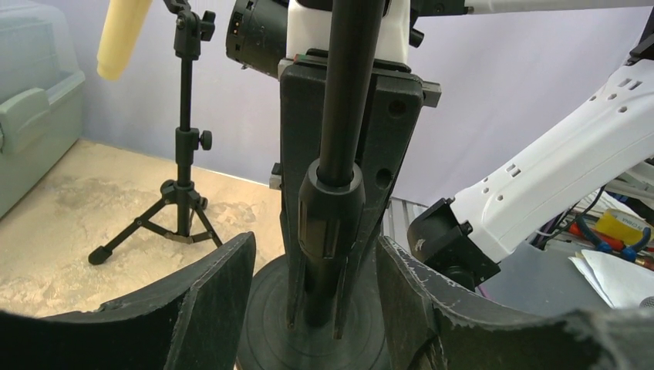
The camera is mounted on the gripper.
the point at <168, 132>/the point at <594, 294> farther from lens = the point at <168, 132>
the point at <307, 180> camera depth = 113 mm
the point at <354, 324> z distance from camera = 210 mm
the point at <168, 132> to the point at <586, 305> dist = 770 mm
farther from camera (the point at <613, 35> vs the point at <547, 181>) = the point at <613, 35>
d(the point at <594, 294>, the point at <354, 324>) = 516 mm
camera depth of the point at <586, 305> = 494 mm
